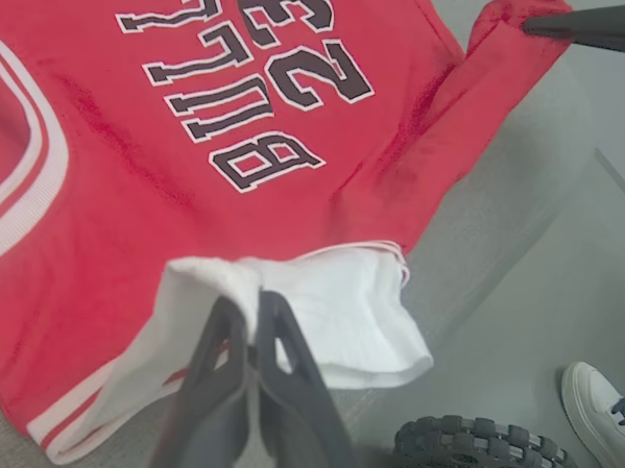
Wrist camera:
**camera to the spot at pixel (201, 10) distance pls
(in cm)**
It's roughly 27.7 cm from the lens.

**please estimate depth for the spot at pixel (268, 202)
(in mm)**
Close to 256 mm.

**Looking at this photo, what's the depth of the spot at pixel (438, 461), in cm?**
Roughly 58.0 cm.

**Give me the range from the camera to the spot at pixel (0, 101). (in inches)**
Roughly 7.5 in from the viewpoint.

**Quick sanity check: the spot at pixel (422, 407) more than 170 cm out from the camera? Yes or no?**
No.

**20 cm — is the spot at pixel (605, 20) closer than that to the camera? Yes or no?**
No.

